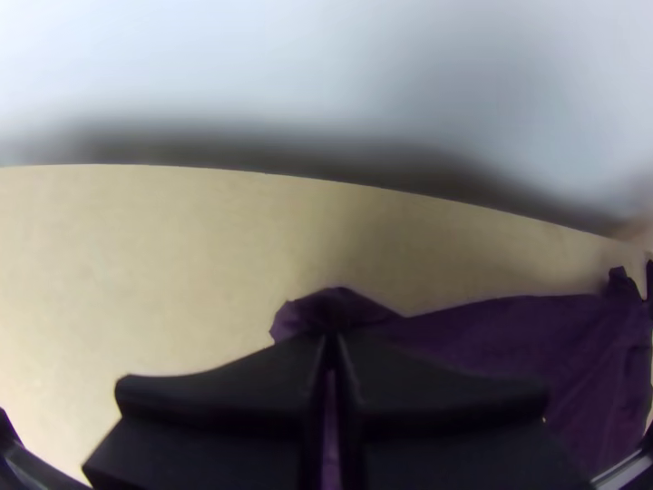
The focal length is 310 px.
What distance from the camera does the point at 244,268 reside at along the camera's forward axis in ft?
0.592

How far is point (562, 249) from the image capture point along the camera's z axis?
28.7 centimetres

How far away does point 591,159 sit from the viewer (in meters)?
0.342

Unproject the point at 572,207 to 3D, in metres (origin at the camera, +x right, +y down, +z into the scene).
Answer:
(0.494, -0.079, 0.483)

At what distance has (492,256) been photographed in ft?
0.798

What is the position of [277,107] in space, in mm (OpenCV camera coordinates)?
(-49, -138, 290)

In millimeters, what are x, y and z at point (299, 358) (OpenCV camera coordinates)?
(-6, 26, 69)

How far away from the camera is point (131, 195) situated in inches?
6.86

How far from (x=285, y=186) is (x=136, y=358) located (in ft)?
0.474

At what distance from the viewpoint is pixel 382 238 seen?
21.5 centimetres

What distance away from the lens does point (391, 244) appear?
216 mm

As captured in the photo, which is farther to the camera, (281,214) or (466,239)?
(466,239)

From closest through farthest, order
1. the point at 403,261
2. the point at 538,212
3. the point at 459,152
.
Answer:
the point at 403,261 < the point at 459,152 < the point at 538,212

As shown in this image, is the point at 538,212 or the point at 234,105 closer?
the point at 234,105

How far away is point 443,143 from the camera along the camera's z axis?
0.344 metres

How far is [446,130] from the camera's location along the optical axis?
1.057ft

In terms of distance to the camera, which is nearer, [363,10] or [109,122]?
[363,10]

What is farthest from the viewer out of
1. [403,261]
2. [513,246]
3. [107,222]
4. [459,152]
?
[459,152]

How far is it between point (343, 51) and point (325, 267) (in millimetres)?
185

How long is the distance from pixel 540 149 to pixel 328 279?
14.08 inches

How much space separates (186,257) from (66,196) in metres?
0.105

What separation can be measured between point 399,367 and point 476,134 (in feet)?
1.144

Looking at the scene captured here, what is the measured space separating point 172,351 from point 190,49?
0.238 m
